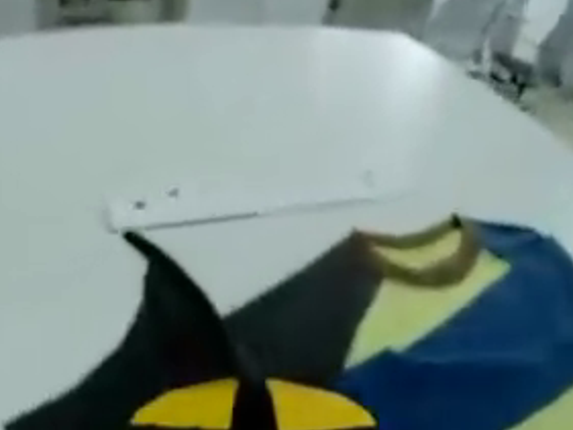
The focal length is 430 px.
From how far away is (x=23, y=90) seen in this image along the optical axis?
0.495 m

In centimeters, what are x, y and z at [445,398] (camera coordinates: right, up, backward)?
(10.3, -11.6, -24.6)

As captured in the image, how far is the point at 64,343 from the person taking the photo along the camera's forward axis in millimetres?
238

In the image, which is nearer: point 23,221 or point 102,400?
point 102,400

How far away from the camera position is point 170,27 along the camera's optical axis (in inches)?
30.53

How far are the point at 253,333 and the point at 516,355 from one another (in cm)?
19.5

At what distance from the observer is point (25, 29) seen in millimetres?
1681

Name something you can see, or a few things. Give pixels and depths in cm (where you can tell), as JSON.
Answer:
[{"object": "blue sleeve", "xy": [500, 343], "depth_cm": 28.9}, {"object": "white strip", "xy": [233, 198], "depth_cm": 38.2}, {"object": "collar", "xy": [427, 255], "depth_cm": 35.6}, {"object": "dark sleeve", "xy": [192, 343]}]

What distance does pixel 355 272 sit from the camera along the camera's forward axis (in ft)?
1.082

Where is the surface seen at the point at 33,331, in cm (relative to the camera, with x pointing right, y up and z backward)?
(-16.1, -7.7, -23.9)

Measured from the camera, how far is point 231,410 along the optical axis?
93mm

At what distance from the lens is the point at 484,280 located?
0.344 metres

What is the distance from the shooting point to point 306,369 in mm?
256

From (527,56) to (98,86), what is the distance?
3.605 meters

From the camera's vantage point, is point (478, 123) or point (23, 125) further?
point (478, 123)

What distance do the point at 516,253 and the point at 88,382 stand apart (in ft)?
1.234

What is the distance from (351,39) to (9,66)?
68.4 centimetres
